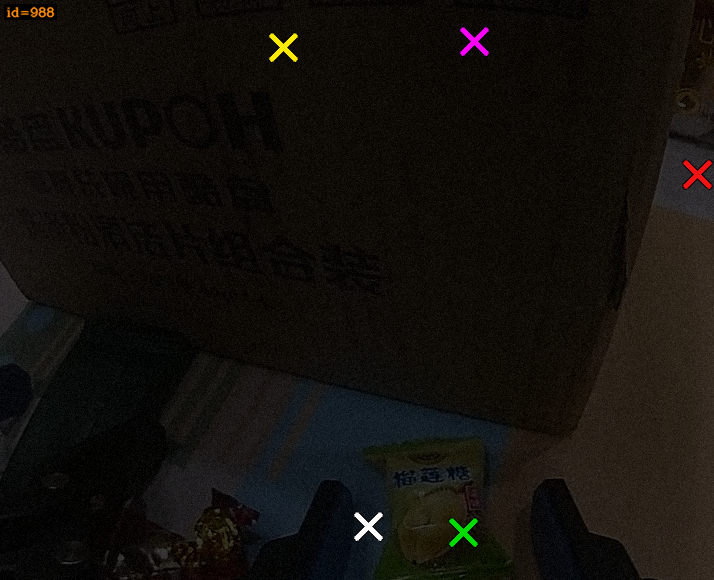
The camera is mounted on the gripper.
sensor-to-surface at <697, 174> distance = 0.213 meters.
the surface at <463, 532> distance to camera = 0.101 meters.
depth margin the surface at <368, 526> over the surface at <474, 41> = 0.056 meters.
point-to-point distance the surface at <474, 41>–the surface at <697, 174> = 0.210 meters.
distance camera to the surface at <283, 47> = 0.076 meters.
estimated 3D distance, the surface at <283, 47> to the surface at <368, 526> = 0.106 meters.
